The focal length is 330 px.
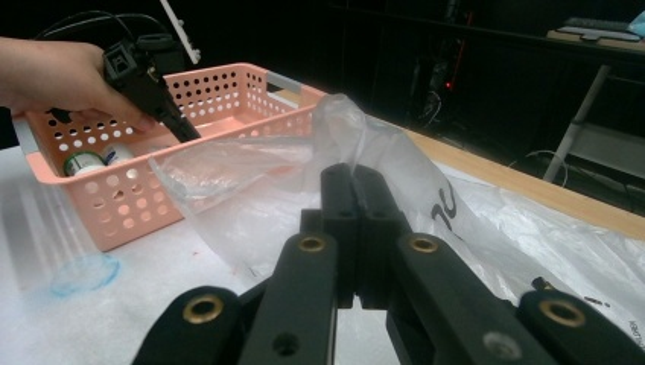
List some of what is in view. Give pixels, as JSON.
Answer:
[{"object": "bag", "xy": [251, 189]}]

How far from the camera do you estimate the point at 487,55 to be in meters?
1.68

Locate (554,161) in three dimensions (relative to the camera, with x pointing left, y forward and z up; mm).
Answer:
(-1001, 1414, 87)

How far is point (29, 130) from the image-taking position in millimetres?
300

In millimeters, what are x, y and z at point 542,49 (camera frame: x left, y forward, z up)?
(-574, 855, 346)

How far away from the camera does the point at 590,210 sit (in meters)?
0.39

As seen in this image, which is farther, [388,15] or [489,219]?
[388,15]

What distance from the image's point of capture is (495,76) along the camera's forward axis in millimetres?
1655

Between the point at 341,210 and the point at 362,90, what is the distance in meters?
1.56

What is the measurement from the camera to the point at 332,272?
2.44 inches

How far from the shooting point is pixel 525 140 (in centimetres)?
157.1

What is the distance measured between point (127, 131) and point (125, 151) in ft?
0.27

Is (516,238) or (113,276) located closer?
(113,276)

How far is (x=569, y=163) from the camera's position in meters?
1.43

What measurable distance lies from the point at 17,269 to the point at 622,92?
171.3 centimetres

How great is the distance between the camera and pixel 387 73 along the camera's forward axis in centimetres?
157.5

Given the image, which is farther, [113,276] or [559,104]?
[559,104]

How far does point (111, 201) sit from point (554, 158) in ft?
5.39
